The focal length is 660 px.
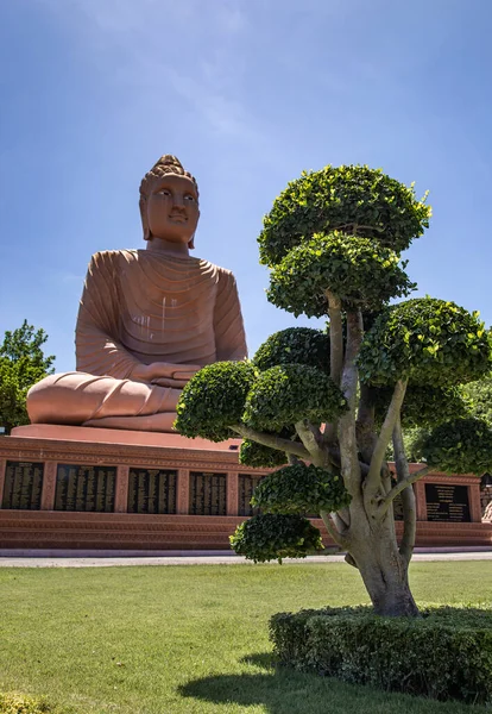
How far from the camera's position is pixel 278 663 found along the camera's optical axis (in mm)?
4996

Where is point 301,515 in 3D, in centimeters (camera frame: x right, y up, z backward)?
(48, -138, -572)

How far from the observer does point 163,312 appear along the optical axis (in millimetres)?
17625

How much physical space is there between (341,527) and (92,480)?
873 centimetres

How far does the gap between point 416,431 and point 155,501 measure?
13.8m

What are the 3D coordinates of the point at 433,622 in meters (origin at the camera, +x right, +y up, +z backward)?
(1.28, -1.82, -4.50)

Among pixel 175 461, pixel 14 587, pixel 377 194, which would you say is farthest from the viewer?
pixel 175 461

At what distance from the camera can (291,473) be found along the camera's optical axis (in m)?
5.02

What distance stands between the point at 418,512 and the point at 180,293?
27.3ft

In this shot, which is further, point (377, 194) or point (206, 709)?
point (377, 194)

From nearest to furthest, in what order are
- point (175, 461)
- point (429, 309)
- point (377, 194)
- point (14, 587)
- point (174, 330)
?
point (429, 309) → point (377, 194) → point (14, 587) → point (175, 461) → point (174, 330)

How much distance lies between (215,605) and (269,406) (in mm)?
3277

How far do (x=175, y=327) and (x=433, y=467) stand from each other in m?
12.8

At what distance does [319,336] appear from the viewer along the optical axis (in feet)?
21.0

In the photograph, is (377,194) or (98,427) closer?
(377,194)

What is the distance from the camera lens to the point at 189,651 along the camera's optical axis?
17.0ft

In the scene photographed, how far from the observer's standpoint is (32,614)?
6371 millimetres

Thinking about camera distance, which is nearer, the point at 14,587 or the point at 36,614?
the point at 36,614

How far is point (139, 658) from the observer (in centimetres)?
489

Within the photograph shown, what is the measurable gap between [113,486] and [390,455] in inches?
486

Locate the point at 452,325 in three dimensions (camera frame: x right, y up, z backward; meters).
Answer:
(1.45, 0.22, -4.63)

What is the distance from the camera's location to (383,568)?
17.4 feet

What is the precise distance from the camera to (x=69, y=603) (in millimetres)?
6961
